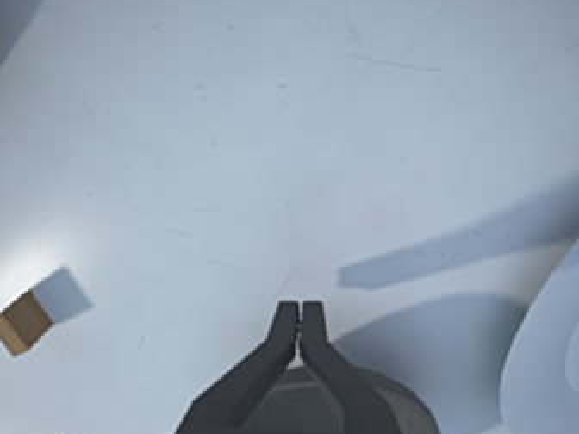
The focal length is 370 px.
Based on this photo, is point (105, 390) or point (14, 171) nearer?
point (14, 171)

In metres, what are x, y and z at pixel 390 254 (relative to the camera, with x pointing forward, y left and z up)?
(0.134, -0.038, -0.014)

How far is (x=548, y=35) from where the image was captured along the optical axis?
0.095 metres

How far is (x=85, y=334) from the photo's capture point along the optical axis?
17.9cm

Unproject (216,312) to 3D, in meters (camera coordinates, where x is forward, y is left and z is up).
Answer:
(0.157, 0.033, -0.042)

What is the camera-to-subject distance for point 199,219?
5.58 inches

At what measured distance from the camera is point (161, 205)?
5.60 inches

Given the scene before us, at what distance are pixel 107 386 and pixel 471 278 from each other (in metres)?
0.214

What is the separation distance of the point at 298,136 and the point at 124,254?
0.305ft

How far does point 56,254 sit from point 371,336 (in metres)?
0.159

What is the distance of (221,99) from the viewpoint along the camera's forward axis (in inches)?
4.87

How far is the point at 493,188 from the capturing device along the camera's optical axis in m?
0.119

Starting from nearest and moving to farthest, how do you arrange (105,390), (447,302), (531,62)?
(531,62) → (447,302) → (105,390)

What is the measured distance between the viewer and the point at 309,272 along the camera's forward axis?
0.142 m

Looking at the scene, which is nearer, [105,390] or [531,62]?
[531,62]

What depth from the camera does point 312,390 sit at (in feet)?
0.527

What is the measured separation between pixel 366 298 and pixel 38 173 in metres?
0.161

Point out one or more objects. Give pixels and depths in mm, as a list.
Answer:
- block (21, 324): 160 mm
